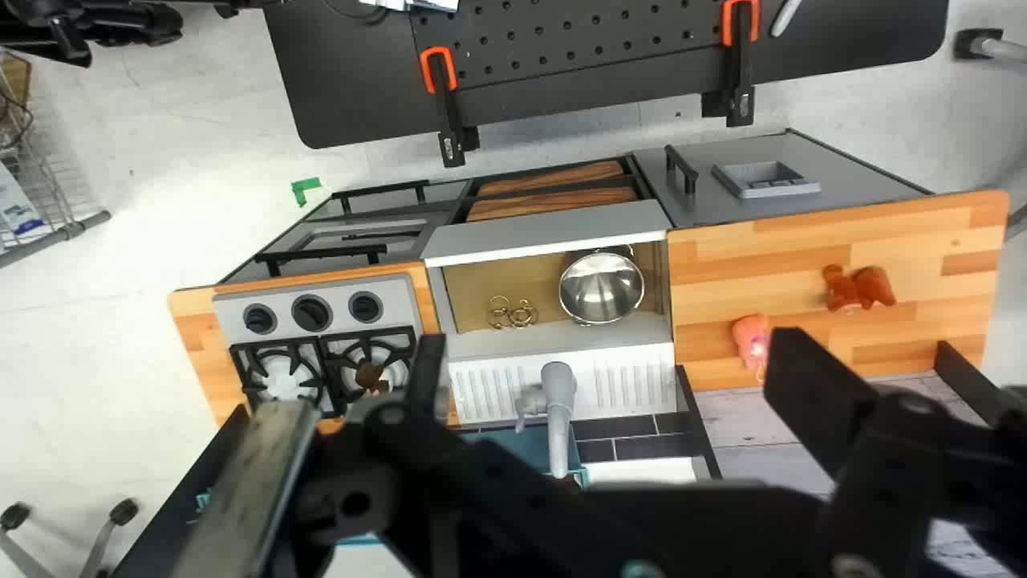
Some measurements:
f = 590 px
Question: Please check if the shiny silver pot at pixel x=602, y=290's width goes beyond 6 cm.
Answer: yes

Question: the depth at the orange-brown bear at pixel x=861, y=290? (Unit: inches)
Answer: About 28.5 in from the camera.

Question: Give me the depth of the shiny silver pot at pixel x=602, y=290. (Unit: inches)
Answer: It's about 34.1 in away.

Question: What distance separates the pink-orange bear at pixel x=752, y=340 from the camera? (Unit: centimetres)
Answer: Roughly 77.9 cm from the viewpoint.

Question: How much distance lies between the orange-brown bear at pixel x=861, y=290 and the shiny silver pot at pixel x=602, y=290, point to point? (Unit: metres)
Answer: About 0.328 m, straight-line.

